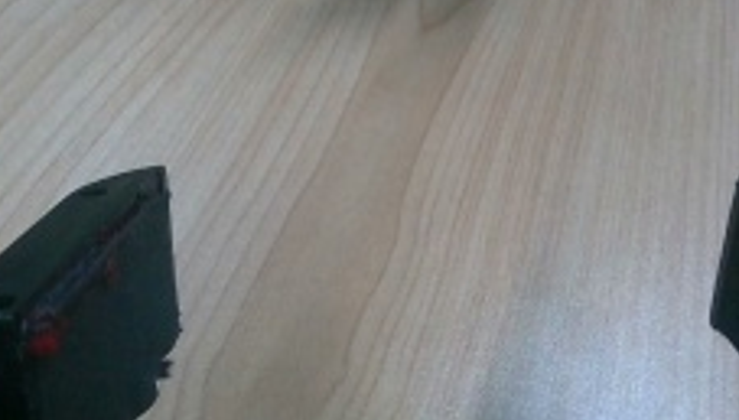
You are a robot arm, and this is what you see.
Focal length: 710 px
What depth would a depth sensor at the camera report for the point at (366,262)? (in inches) 5.7 inches
What distance is the point at (581,27) from the camera at? (in inches) 7.7 inches
Tell me if the point at (187,398) is nearer to the camera than 2 inches. No
Along the viewing direction, how far away is the point at (402,76)? (in inches) 6.9 inches
does the point at (568,369) sit further than 2 inches away from the lens Yes
Find the real distance, not the image one, between the point at (581,27) and the point at (187,398). (in inches) 5.6 inches
I'd like the distance from the camera to the point at (600,415). (in inches) 5.1 inches
Tell me if the point at (571,376) is nearer to the camera than 9 inches. Yes
